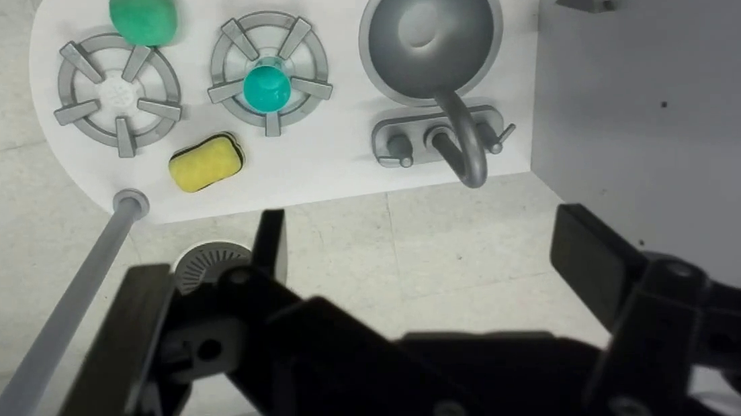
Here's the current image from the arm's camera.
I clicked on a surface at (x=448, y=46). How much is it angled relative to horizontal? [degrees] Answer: 29
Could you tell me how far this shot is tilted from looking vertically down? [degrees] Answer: 30
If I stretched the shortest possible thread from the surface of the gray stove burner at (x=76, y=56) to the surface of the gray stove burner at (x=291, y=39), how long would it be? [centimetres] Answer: 3.6
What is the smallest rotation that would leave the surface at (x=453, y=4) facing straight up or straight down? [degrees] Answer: 27
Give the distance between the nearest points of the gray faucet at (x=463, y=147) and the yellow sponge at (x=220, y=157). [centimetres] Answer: 21.0
